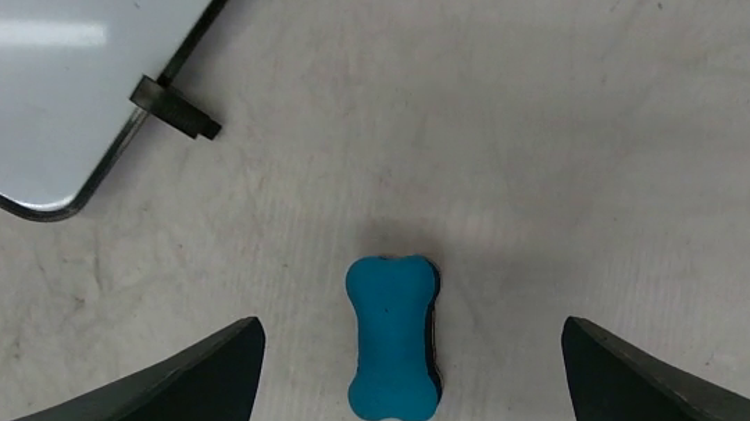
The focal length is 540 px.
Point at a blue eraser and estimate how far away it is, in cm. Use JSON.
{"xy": [396, 385], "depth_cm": 23.2}
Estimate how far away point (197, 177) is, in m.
0.27
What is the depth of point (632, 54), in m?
0.23
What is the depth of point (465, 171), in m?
0.25
